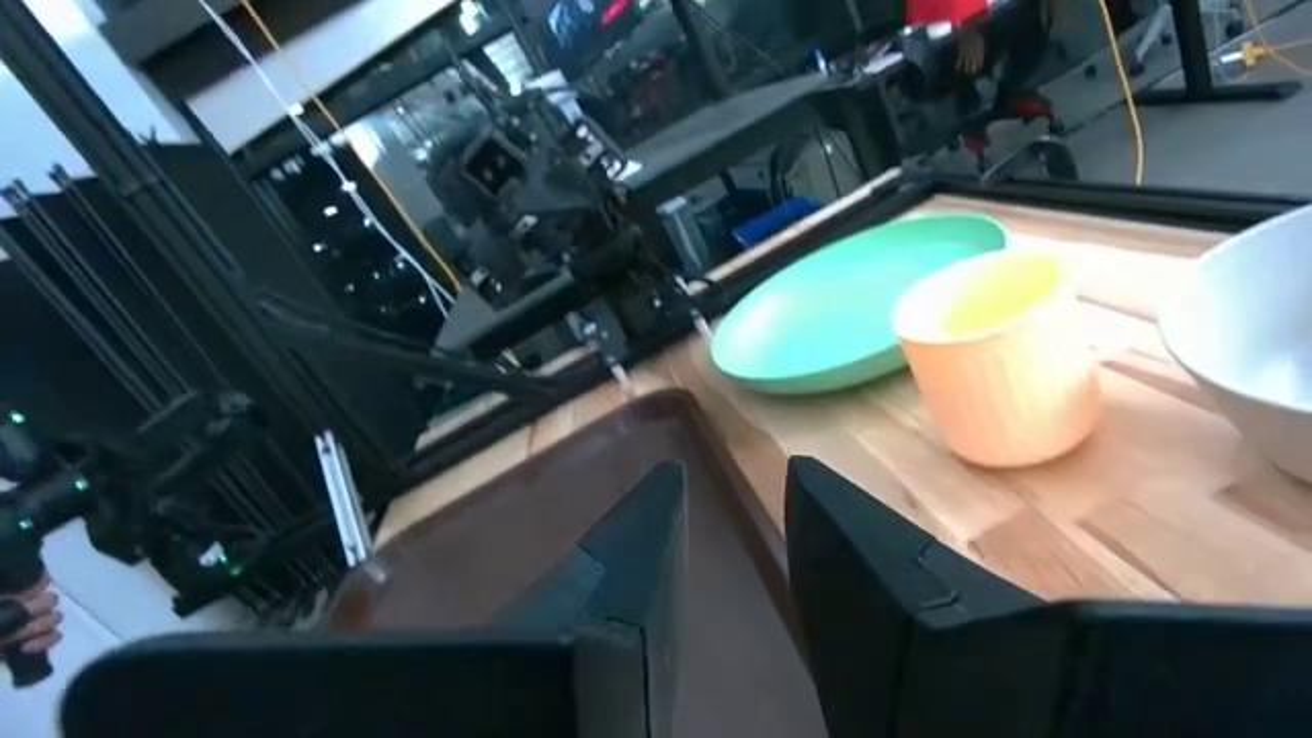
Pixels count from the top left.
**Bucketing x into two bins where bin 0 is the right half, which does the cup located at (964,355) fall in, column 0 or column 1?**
column 0

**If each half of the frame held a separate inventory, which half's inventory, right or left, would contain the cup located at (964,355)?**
right

